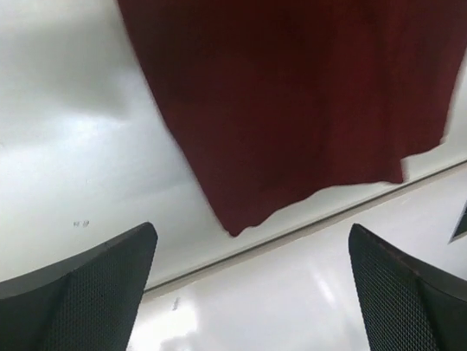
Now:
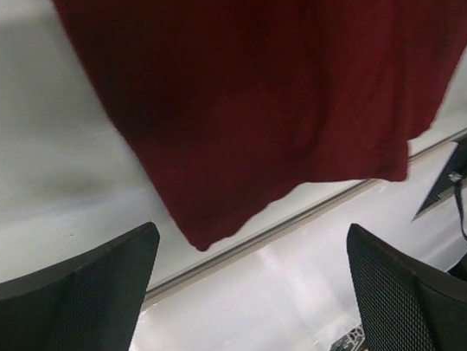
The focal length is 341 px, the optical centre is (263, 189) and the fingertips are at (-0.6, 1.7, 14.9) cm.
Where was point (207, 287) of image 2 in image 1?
[243, 273]
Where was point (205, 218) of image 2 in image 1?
[237, 206]
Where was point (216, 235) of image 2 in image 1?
[245, 223]
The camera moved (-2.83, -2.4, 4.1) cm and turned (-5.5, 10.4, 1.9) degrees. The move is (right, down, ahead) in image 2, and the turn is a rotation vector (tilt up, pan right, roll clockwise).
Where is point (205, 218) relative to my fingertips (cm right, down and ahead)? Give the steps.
In image 1: (237, 206)
Lens distortion: small
With the camera's turn undone = (237, 206) rotated by (5.5, -10.4, -1.9) degrees = (173, 175)
Disparity in y = 175 - 218 = -43 px
Pixels from centre = 175 - 189 = -14 px
Depth = (focal length · move down - pixels from centre · move ahead) / disparity = (341 · (-2.4) - (-14) · 4.1) / (-43) = (-818.4 - (-57.4)) / (-43) = -761 / (-43) = 17.7 cm
Right of the camera = (x - centre x) · depth / focal length = (205 - 263) · 17.7 / 341 = -3.0 cm
Down from the camera = (y - centre y) · depth / focal length = (218 - 189) · 17.7 / 341 = 1.5 cm
Offset = (right, down, depth) - fingertips = (-3.0, 1.5, 17.7) - (-0.6, 1.7, 14.9) = (-2.4, -0.2, 2.8) cm
Between the fingers? no
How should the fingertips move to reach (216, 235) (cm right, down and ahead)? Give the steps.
In image 1: (245, 223)
Lens distortion: small
With the camera's turn undone = (245, 223) rotated by (5.5, -10.4, -1.9) degrees = (182, 192)
Disparity in y = 192 - 235 = -43 px
Pixels from centre = 192 - 189 = 3 px
Depth = (focal length · move down - pixels from centre · move ahead) / disparity = (341 · (-2.4) - 3 · 4.1) / (-43) = (-818.4 - 12.3) / (-43) = -830.7 / (-43) = 19.3 cm
Right of the camera = (x - centre x) · depth / focal length = (216 - 263) · 19.3 / 341 = -2.7 cm
Down from the camera = (y - centre y) · depth / focal length = (235 - 189) · 19.3 / 341 = 2.6 cm
Offset = (right, down, depth) - fingertips = (-2.7, 2.6, 19.3) - (-0.6, 1.7, 14.9) = (-2.1, 0.9, 4.4) cm
Between the fingers? no
